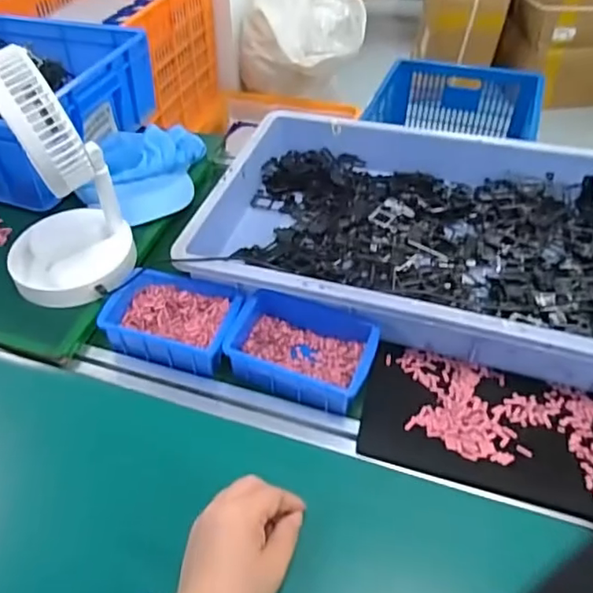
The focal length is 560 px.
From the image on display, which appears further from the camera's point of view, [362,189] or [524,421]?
[362,189]

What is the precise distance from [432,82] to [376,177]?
4.291 ft

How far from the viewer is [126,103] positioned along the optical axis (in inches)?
34.12

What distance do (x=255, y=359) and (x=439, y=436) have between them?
0.638ft

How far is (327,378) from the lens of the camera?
1.939 ft

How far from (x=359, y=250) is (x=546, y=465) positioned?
308 millimetres

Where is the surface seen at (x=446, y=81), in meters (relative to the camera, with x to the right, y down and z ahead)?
(0.513, -0.748, 1.947)

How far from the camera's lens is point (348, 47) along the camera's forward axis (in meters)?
1.51

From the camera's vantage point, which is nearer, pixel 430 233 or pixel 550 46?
pixel 430 233

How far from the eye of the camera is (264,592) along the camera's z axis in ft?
1.43

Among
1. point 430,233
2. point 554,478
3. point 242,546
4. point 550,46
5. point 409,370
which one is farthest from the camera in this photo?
point 550,46

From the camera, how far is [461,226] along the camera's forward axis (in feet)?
2.54

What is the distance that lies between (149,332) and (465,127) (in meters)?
1.71

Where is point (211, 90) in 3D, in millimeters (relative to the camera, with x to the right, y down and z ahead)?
(-264, -635, 1654)

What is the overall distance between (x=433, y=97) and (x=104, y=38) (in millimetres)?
1389

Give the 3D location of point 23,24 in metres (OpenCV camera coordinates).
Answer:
(-0.485, -0.484, 0.911)

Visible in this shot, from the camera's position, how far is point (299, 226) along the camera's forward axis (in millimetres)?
761

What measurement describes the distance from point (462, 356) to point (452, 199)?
25.1cm

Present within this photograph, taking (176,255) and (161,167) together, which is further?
(161,167)

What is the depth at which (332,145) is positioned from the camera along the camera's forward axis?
0.86 m

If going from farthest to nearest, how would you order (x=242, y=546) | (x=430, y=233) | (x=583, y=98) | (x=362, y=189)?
(x=583, y=98)
(x=362, y=189)
(x=430, y=233)
(x=242, y=546)

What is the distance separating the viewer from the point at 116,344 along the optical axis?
624mm

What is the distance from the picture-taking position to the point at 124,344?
62.9 cm
